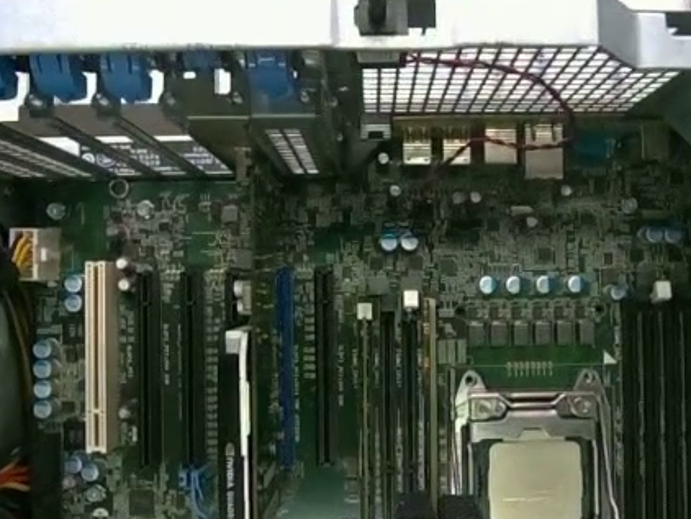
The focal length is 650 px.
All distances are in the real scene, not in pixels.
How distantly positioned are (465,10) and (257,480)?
0.562ft

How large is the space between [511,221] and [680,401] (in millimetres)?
117

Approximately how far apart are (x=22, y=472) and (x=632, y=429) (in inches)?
10.75

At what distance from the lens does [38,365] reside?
302 millimetres

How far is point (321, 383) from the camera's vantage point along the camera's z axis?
0.30m

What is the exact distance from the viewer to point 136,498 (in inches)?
12.02

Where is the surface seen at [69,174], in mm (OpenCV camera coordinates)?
(-121, -38, 296)

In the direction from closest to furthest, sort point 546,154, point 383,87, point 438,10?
point 438,10 → point 383,87 → point 546,154

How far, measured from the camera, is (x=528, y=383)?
0.30m

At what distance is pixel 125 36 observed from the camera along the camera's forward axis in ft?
0.53

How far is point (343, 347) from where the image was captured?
304mm

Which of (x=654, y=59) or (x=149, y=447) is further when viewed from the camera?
(x=149, y=447)

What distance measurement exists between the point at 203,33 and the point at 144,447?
205 mm

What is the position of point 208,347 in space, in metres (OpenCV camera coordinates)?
(-0.063, 0.041, 0.305)

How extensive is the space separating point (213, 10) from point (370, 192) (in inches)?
6.21

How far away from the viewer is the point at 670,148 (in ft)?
0.98

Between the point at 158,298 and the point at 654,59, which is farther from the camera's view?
the point at 158,298

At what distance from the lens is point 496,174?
0.998ft

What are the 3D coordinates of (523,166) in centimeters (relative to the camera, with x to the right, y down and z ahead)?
(7.7, -4.0, 27.8)

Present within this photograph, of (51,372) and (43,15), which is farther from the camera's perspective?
(51,372)

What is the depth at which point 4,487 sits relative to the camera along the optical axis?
272 mm

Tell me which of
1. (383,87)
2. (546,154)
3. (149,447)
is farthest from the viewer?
(149,447)

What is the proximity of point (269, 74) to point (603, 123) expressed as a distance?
16.3 cm
